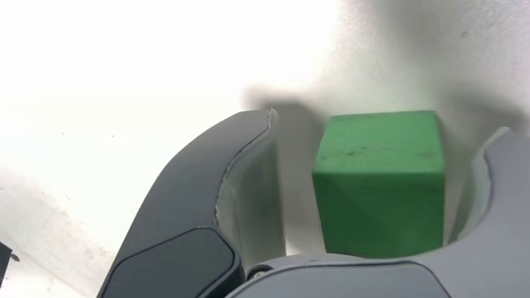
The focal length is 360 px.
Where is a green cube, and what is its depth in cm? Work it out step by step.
Location: (376, 175)
Endpoints: (314, 189), (444, 181)
Apparent size = sqrt((444 - 314)**2 + (189 - 181)**2) = 130 px
Physical size ~ 4.1 cm
Distance = focal length * physical size / apparent size = 360 * 4.1 / 130 = 11.4 cm
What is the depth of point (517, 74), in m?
0.120
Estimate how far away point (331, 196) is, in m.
0.120
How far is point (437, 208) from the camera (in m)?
0.113
